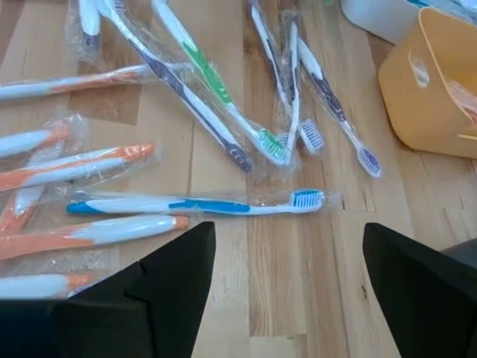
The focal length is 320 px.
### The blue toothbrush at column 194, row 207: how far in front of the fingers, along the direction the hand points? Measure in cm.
The approach-axis offset between the TCP and the blue toothbrush at column 194, row 207 is 10.9 cm.

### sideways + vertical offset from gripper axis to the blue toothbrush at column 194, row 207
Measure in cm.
To center the blue toothbrush at column 194, row 207 on the tool axis, the gripper moves 5.6 cm left and 4.2 cm down.

